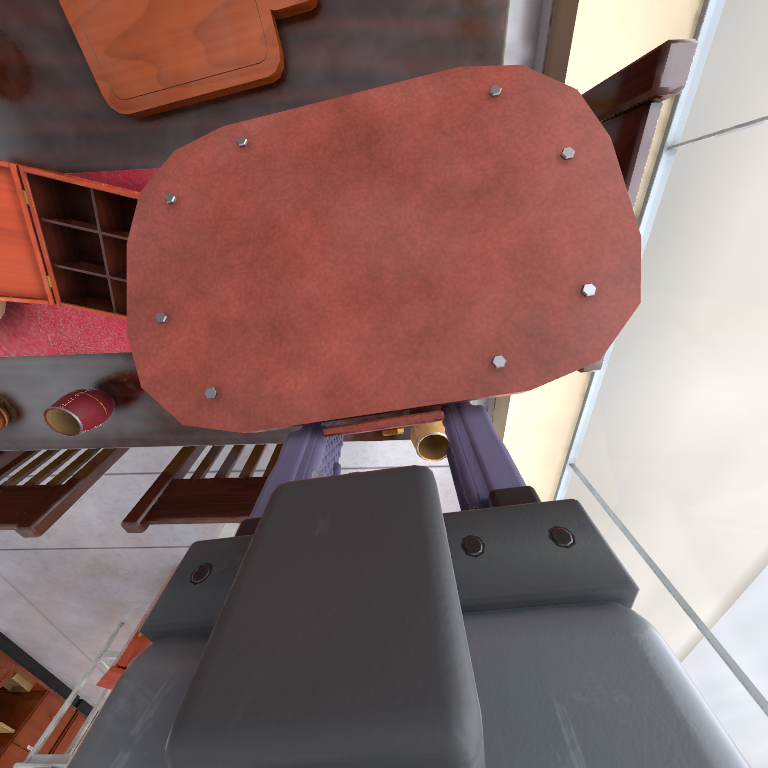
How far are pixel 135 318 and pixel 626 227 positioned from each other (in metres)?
0.216

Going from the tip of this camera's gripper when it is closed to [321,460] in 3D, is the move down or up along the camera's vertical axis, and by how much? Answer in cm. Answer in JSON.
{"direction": "down", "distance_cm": 1.9}

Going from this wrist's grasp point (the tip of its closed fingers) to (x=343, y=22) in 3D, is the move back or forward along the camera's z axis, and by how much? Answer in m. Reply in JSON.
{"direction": "forward", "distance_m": 0.232}

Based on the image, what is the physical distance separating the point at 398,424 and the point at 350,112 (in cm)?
14.9

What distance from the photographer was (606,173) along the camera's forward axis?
4.77 inches

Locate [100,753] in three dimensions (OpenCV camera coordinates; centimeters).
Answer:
(-4.2, 5.5, 4.4)

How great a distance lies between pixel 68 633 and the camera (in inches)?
105.04

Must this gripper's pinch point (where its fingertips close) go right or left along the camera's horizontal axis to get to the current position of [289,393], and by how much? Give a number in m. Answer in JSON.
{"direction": "left", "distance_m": 0.042}

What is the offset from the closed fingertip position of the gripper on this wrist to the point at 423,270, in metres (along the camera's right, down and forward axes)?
(0.014, -0.061, -0.033)

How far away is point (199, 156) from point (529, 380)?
7.41 inches

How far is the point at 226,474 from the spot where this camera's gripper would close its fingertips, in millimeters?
795

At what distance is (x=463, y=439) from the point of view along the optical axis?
4.14 inches

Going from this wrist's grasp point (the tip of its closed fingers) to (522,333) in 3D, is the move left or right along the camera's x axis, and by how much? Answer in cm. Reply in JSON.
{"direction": "right", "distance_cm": 5.2}

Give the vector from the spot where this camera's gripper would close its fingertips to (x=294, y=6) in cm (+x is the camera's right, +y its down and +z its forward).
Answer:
(-11.6, -49.2, 21.6)

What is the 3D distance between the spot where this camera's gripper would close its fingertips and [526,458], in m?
1.462

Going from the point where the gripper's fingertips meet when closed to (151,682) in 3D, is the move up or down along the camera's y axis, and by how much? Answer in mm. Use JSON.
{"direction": "down", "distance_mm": 38}

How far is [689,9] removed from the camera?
2.445 ft

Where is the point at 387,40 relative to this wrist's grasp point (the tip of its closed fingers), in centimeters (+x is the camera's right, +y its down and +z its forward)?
(0.2, -47.6, 23.9)

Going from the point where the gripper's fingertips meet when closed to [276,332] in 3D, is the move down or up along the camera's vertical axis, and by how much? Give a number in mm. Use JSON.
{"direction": "up", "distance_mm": 35}

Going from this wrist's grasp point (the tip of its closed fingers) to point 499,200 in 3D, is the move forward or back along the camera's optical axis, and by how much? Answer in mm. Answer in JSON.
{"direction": "back", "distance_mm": 33}
